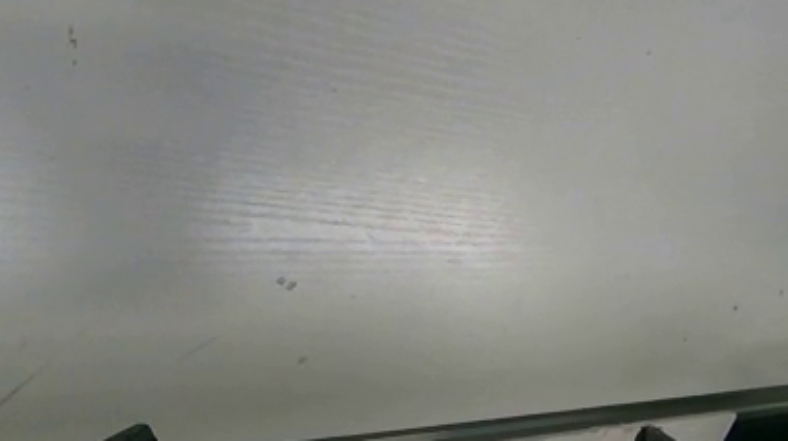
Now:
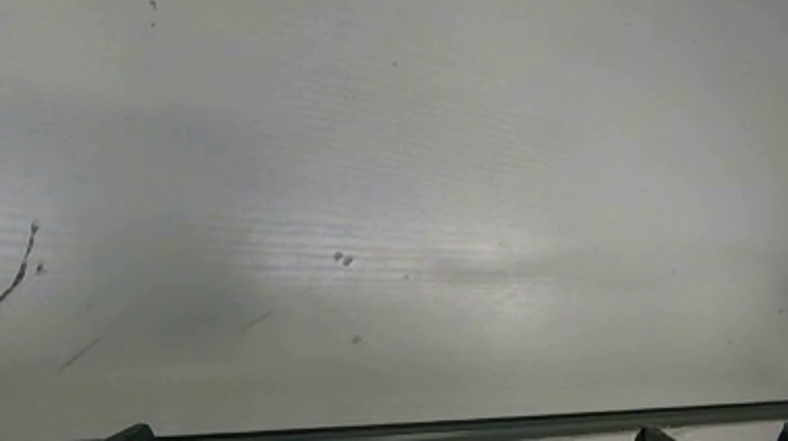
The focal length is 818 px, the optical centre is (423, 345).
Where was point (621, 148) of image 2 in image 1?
[572, 160]
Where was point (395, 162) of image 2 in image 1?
[337, 187]
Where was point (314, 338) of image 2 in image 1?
[259, 361]
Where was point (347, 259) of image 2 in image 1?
[291, 284]
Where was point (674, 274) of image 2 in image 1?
[627, 278]
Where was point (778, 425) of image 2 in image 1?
[732, 414]
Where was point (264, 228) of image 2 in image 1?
[203, 259]
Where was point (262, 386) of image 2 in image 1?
[207, 409]
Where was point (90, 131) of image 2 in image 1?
[13, 173]
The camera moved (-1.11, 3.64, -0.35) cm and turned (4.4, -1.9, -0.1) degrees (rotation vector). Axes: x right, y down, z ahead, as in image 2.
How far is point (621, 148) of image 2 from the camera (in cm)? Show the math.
In image 1: (572, 160)
Lens distortion: small
With the camera's turn undone = (572, 160) rotated by (-4.4, 1.9, 0.1) degrees = (598, 224)
Disparity in y = 224 − 148 = 76 px
Pixels from centre = 224 − 345 = -121 px
Depth = (focal length × move down − pixels from centre × move ahead) ÷ disparity = (818 × 3.64 − (-121) × (-0.35)) ÷ 76 = (2977.52 − 42.35) ÷ 76 = 2935.17 ÷ 76 = 38.6 cm
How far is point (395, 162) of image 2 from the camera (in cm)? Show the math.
In image 1: (337, 187)
Lens distortion: small
With the camera's turn undone = (337, 187) rotated by (-4.4, 1.9, 0.1) degrees = (365, 252)
Disparity in y = 252 − 162 = 90 px
Pixels from centre = 252 − 345 = -93 px
Depth = (focal length × move down − pixels from centre × move ahead) ÷ disparity = (818 × 3.64 − (-93) × (-0.35)) ÷ 90 = (2977.52 − 32.55) ÷ 90 = 2944.97 ÷ 90 = 32.7 cm
